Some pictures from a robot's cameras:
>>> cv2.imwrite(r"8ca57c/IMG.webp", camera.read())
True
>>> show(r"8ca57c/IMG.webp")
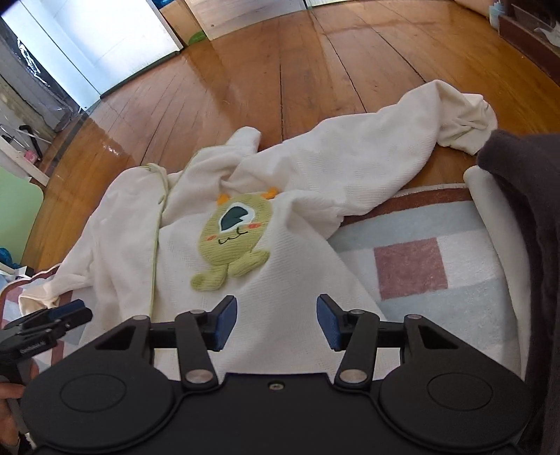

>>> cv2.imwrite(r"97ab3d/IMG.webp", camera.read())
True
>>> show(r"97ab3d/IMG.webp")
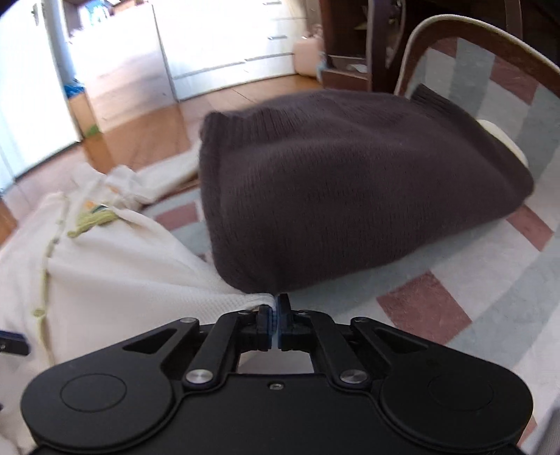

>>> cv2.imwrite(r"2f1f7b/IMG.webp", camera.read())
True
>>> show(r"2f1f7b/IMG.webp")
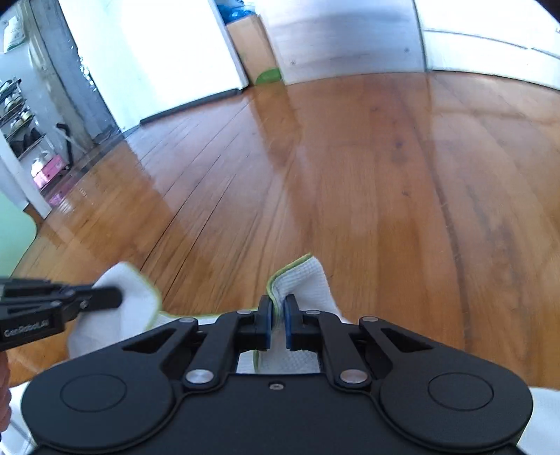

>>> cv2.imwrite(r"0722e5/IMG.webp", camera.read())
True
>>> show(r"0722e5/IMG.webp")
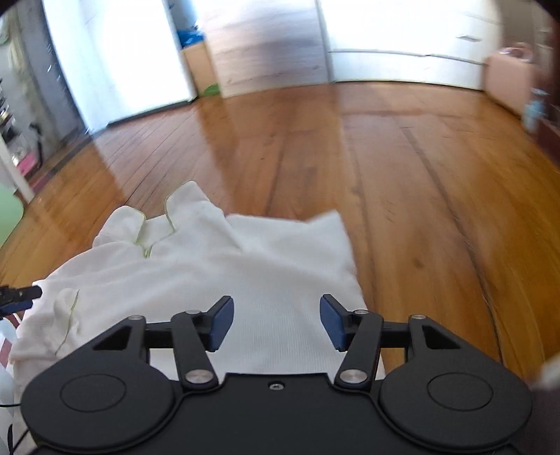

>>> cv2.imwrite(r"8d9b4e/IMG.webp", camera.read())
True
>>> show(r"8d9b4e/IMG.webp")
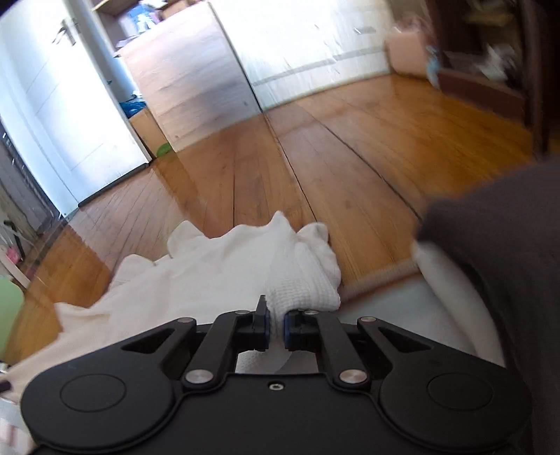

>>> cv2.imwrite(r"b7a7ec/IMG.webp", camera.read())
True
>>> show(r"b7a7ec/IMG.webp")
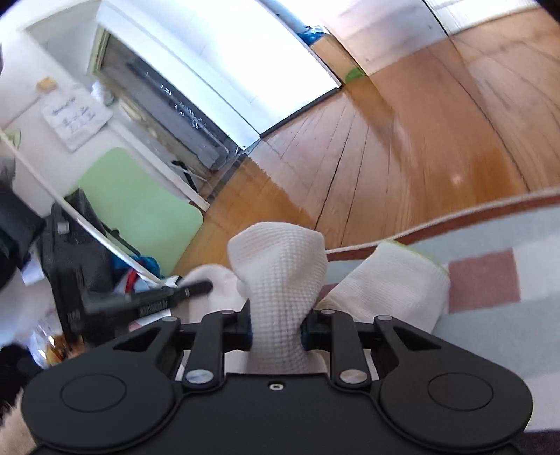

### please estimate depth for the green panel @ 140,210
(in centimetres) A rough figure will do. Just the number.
96

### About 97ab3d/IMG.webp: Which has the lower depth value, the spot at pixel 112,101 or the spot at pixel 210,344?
spot at pixel 210,344

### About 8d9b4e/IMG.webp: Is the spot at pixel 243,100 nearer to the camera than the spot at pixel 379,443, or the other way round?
spot at pixel 379,443

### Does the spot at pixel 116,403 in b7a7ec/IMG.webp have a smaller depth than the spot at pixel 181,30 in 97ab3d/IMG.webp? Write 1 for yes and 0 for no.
1

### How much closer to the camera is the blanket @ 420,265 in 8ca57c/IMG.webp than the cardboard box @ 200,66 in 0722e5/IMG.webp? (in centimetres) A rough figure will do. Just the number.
62

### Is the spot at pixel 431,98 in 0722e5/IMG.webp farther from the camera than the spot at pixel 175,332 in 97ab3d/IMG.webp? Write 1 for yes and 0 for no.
1

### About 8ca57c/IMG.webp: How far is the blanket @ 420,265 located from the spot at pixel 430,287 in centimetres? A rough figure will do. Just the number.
3

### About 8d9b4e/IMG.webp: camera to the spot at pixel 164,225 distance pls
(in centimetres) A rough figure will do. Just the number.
57

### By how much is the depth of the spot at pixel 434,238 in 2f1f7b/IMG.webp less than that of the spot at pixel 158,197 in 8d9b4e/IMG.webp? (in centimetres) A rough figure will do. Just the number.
52

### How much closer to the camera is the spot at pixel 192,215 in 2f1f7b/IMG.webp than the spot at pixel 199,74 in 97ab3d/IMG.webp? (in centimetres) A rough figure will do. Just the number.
79

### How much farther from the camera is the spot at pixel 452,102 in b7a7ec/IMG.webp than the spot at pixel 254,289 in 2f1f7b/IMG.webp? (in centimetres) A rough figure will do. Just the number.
10

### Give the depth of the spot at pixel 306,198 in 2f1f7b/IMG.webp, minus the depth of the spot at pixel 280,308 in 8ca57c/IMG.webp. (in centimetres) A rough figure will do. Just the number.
10

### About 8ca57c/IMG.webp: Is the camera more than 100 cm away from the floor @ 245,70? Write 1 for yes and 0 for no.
0

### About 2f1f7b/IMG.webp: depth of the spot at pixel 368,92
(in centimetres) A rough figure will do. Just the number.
57

